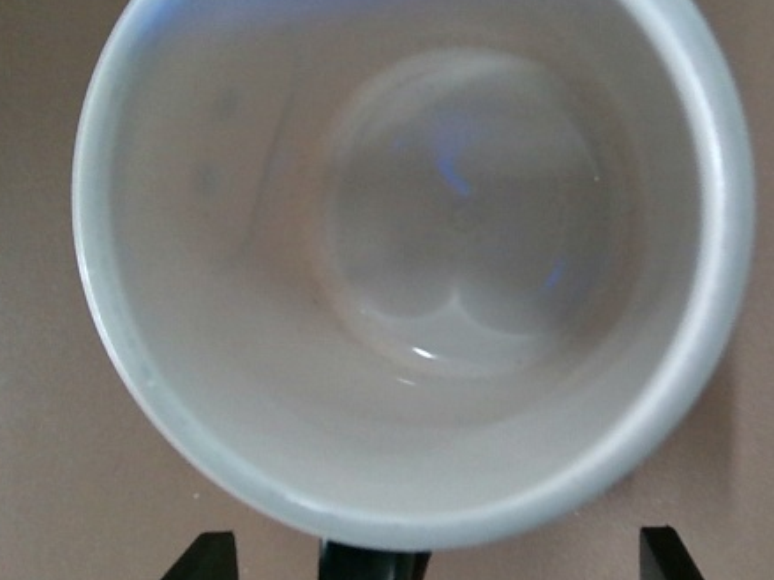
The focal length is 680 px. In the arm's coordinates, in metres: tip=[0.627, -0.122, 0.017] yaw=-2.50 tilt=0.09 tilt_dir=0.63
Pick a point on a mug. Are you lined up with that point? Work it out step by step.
Mug: pixel (411, 200)
Where the gripper would land: (440, 538)
Gap right in the picture ~ -0.010 m
Gap up in the picture ~ 0.081 m
Picture right, in the arm's axes = (cos(yaw), sin(yaw)) = (cos(-2.50), sin(-2.50)) = (-0.801, -0.598)
Picture up, in the arm's axes = (-sin(yaw), cos(yaw)) = (0.598, -0.801)
Move = gap right * picture right + gap up * picture up = -0.010 * (-0.801, -0.598) + 0.081 * (0.598, -0.801) = (0.056, -0.059) m
Goal = tip + move = (0.627, -0.122) + (0.056, -0.059) = (0.683, -0.181) m
Distance to move = sqrt(0.056**2 + (-0.059)**2) = 0.081 m
Lined up (within 0.02 m)? 0.081 >= 0.02, so no
